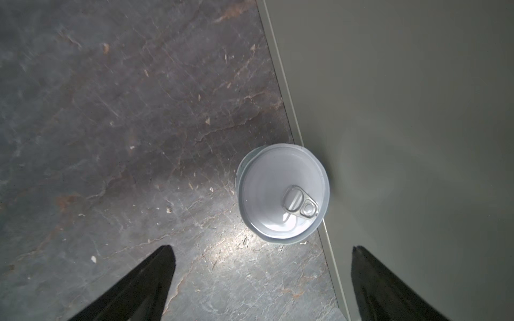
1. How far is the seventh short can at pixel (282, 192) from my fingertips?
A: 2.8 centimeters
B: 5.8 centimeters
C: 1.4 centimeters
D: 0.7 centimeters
B
